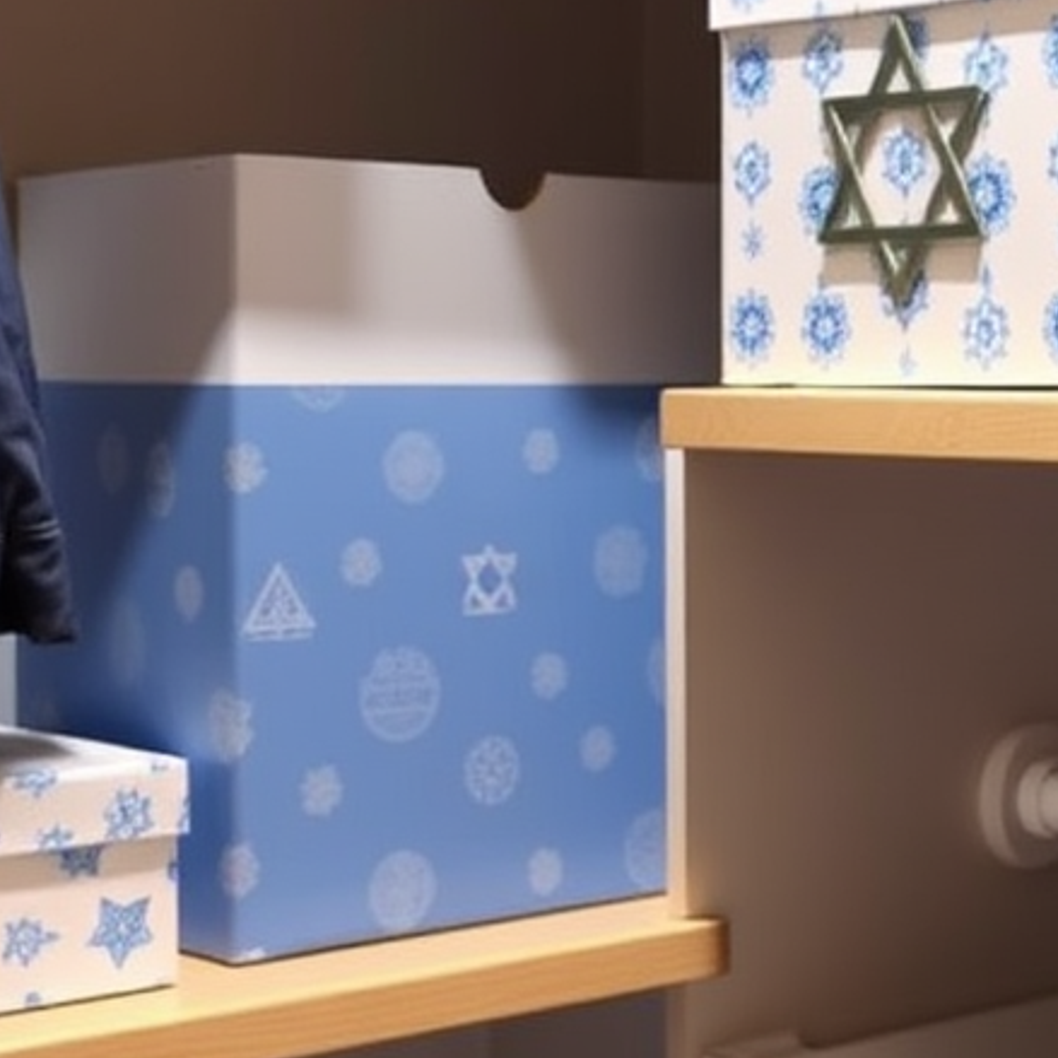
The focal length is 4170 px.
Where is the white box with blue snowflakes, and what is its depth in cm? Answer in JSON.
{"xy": [372, 524], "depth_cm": 190.4}
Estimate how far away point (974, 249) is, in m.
1.835
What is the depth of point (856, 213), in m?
1.883
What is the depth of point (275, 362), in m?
1.869
